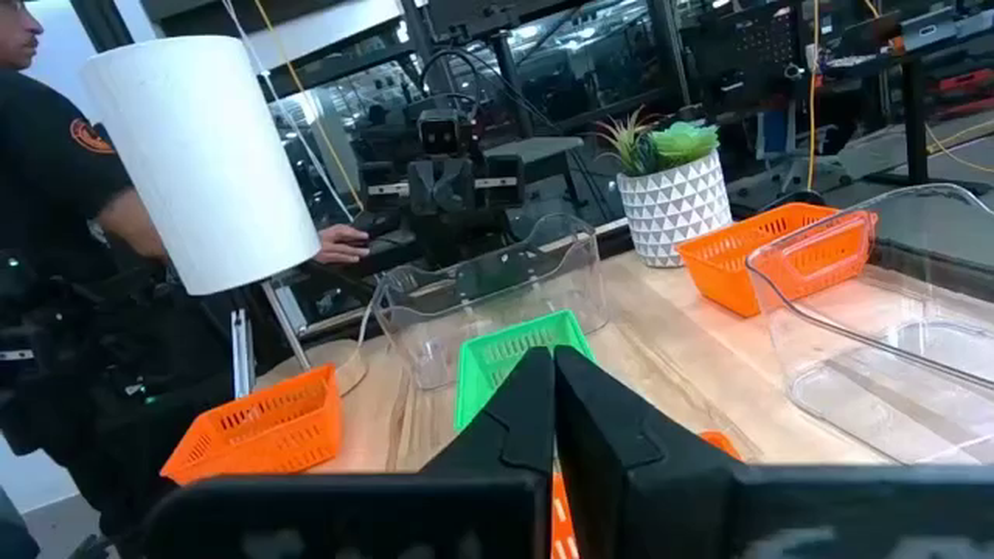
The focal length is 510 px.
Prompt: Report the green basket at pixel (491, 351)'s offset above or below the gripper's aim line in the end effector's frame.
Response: The up/down move of the end effector in its own frame that lines it up with the green basket at pixel (491, 351) is 16.5 cm down.

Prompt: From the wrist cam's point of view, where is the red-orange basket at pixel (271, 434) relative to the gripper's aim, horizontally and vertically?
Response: Correction is 20.6 cm to the left and 21.0 cm down.

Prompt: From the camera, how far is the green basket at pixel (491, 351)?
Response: It's 45.8 cm away.

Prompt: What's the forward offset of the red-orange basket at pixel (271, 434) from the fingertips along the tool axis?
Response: The red-orange basket at pixel (271, 434): 25.0 cm.

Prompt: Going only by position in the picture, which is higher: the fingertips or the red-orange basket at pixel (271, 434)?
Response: In the picture, the fingertips appear higher than the red-orange basket at pixel (271, 434).

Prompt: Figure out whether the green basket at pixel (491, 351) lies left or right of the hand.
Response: My answer: left.

